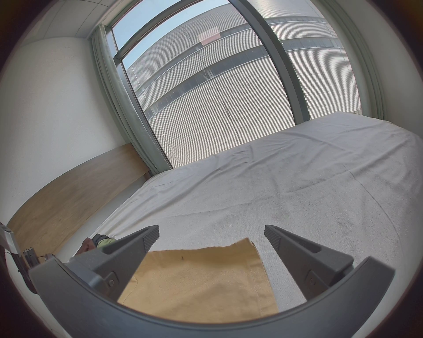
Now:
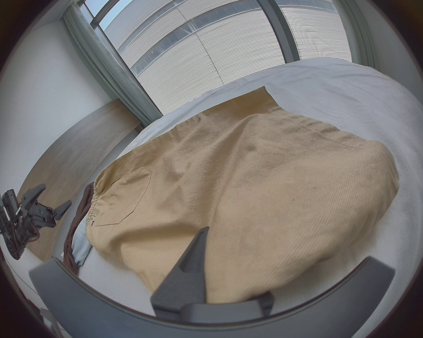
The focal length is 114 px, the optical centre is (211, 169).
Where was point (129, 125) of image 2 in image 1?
[138, 172]
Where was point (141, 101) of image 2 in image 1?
[151, 150]
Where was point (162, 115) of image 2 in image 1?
[171, 168]
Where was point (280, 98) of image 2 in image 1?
hidden
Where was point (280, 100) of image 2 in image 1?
hidden
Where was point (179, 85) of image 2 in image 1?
[188, 141]
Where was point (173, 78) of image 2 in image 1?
[183, 133]
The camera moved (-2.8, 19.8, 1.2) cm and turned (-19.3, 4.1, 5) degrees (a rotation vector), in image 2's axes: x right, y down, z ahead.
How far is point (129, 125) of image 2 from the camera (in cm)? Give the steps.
Same point in image 1: (138, 172)
Lens distortion: too large to triangulate
Depth ~ 97.2 cm
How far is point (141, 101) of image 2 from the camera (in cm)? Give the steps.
Same point in image 1: (151, 150)
Lens distortion: too large to triangulate
Depth ~ 91.8 cm
